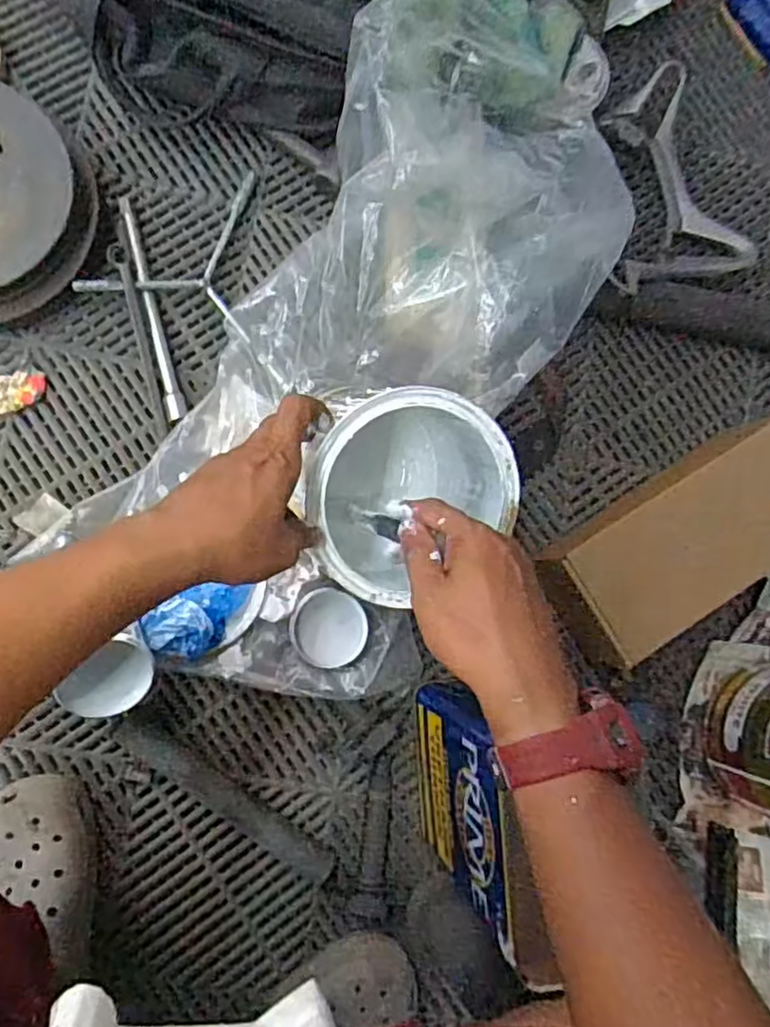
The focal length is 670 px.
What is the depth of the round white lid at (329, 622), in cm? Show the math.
Edge pixels: (329, 585), (329, 670)
Real span ≈ 8.4 cm
Apparent span = 670 - 585 = 85 px
Distance from the camera = focal length * real span / apparent span = 670 * 8.4 / 85 = 66.2 cm
